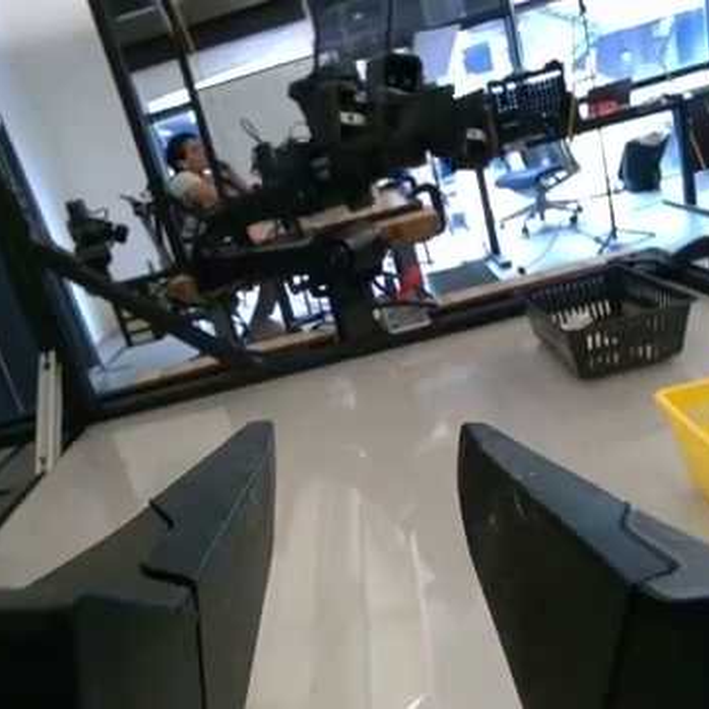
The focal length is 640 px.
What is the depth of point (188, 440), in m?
0.69
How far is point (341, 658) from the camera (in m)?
0.31
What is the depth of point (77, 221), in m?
2.49
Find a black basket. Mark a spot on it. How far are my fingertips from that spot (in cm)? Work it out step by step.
Where the fingertips would meet: at (383, 461), depth ≈ 10.9 cm
Black basket: at (611, 286), depth ≈ 69.6 cm
Forward = object depth − fingertip depth = 69.6 − 10.9 = 58.7 cm
Right of the fingertips ≈ 30.6 cm
Down from the fingertips ≈ -9.0 cm
Straight-line distance = √(forward² + right² + down²) = √(58.7² + 30.6² + (-9.0)²) = 66.8 cm
